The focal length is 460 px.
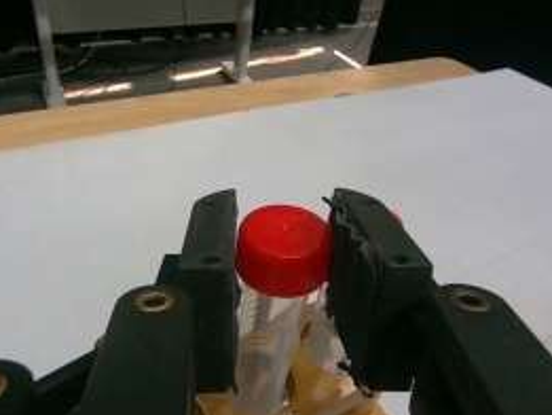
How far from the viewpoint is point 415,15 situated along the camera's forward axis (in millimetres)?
1494

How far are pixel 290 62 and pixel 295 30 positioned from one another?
0.44 meters

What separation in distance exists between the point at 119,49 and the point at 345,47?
1143 mm

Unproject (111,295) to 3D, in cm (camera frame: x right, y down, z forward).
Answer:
(-9.4, 5.0, 25.4)

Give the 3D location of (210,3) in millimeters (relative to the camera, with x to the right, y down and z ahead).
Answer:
(-247, -760, 1705)

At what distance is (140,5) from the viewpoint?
1.58m

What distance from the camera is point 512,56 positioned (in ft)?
4.17

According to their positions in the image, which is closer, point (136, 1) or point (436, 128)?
point (436, 128)

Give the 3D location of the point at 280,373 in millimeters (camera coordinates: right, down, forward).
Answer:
(1, 40, 111)

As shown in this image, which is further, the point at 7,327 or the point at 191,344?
the point at 7,327

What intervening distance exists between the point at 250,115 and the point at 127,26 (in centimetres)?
139.8

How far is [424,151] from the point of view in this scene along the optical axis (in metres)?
0.43

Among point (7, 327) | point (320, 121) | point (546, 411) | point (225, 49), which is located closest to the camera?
point (546, 411)

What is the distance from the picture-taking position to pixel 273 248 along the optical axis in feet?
0.30

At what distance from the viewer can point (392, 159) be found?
0.41 m

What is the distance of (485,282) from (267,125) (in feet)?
0.75

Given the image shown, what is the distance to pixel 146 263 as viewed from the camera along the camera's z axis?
276 millimetres

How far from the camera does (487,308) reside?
71 millimetres

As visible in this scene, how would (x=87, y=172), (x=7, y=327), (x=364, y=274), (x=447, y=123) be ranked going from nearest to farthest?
(x=364, y=274) < (x=7, y=327) < (x=87, y=172) < (x=447, y=123)

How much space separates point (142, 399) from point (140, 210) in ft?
0.91

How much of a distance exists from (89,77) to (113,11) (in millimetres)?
341

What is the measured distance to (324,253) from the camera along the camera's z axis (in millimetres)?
95
